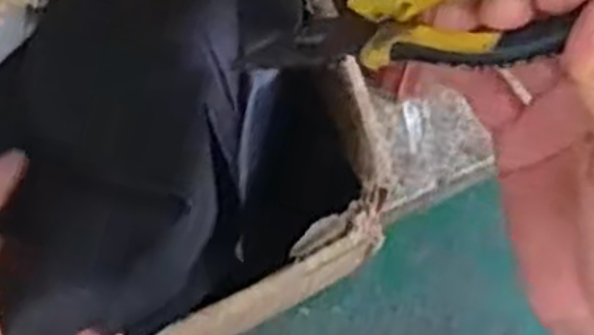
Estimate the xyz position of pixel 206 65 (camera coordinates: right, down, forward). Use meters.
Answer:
(-0.040, -0.045, 0.432)

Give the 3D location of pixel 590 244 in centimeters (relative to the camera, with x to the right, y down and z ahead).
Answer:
(10.3, 2.7, 36.0)

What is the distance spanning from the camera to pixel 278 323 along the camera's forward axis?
749 mm

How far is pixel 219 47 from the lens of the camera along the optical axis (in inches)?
17.39

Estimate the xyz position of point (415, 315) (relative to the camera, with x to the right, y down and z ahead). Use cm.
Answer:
(8.7, 10.8, 74.7)

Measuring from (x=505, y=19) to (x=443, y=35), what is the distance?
0.083ft

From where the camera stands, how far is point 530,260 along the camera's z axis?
1.285 ft

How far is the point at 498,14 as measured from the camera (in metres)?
0.361

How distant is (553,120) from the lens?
15.79 inches

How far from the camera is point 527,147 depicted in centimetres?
40.7

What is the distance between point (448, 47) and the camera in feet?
1.235

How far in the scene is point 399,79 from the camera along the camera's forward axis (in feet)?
1.998
